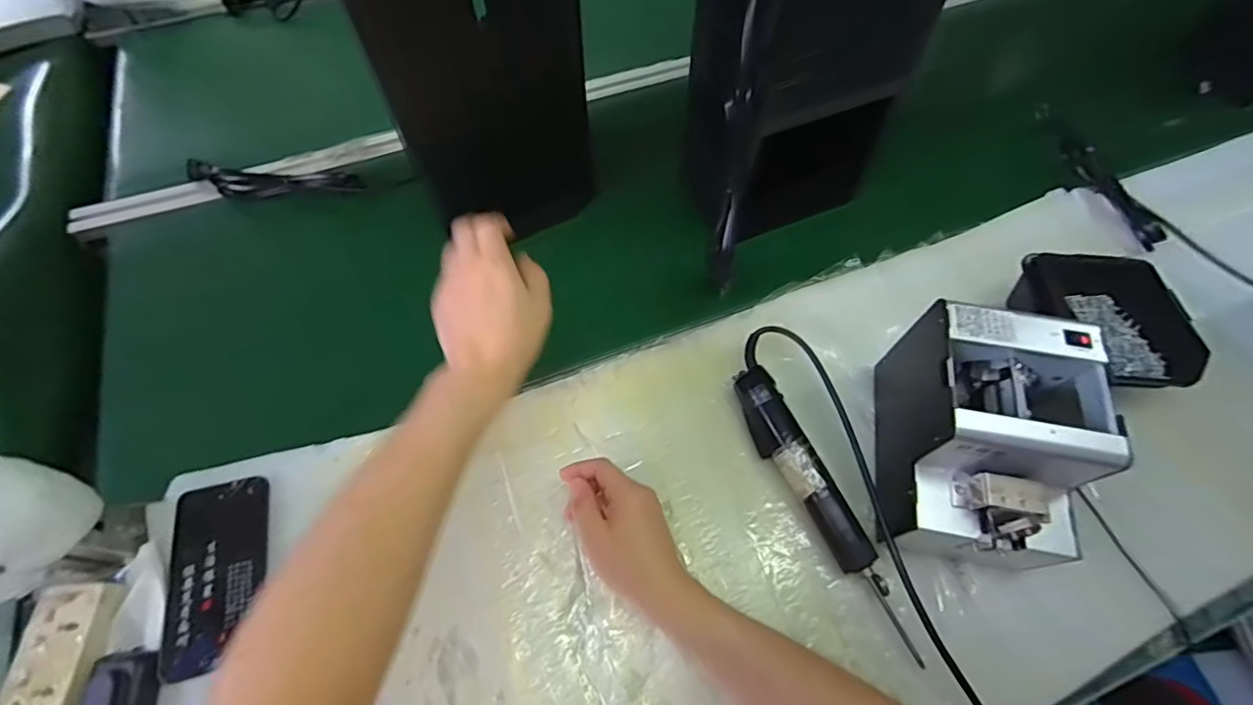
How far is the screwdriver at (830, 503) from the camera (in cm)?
50.0
